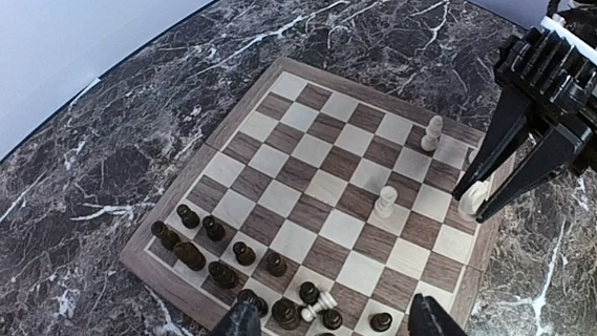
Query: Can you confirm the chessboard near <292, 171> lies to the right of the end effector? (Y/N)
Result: N
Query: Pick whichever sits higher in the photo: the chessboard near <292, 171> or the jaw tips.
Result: the chessboard near <292, 171>
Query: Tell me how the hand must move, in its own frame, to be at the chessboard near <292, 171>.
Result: 3.5cm to the left, 8.5cm down, 22.0cm forward
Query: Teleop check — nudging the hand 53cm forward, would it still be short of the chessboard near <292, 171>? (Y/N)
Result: N
